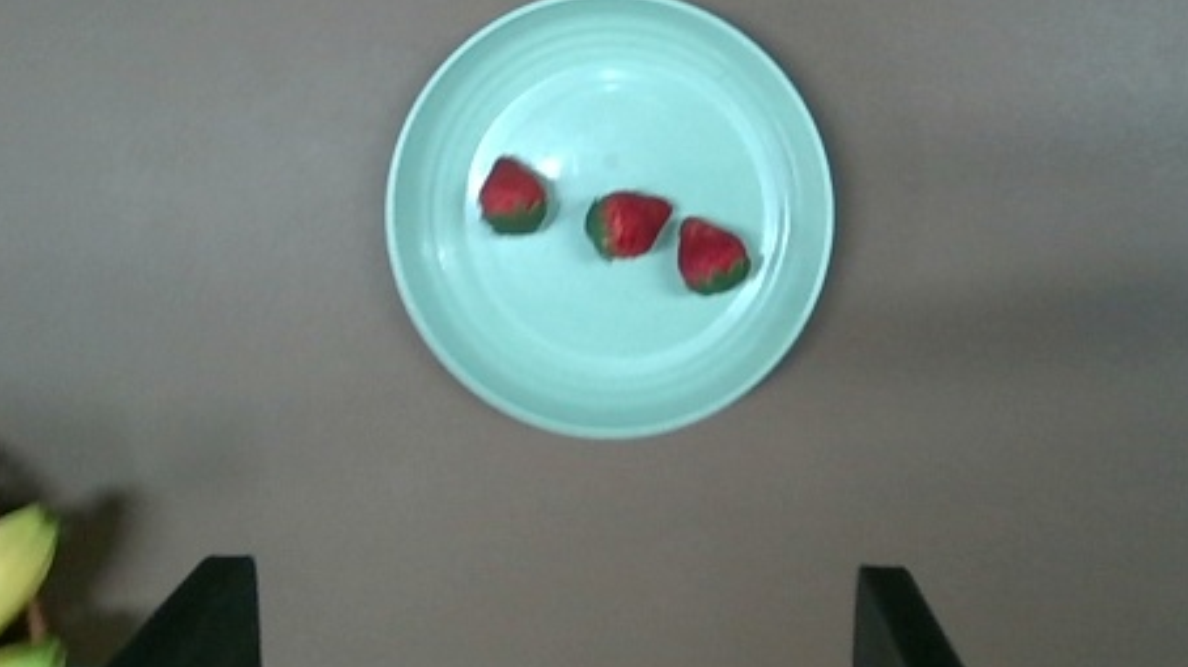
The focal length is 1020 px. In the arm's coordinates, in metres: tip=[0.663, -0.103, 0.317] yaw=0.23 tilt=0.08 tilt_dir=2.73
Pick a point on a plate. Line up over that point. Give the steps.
Plate: pixel (611, 359)
Spot straight below the gripper: (646, 346)
Error right in the image ≈ -0.017 m
Error up in the image ≈ -0.006 m
Image right, in the arm's axes = (cos(yaw), sin(yaw)) = (cos(0.23), sin(0.23)) = (0.974, 0.228)
Image up, in the arm's axes = (-sin(yaw), cos(yaw)) = (-0.228, 0.974)
Move = error right × image right + error up × image up = -0.017 × (0.974, 0.228) + (-0.006) × (-0.228, 0.974) = (-0.015, -0.010) m
New position = tip + move = (0.663, -0.103) + (-0.015, -0.010) = (0.648, -0.113) m
Length of the move = √((-0.015)² + (-0.010)²) = 0.018 m
Lined up before the move (within 0.02 m)? 0.018 < 0.02, so yes
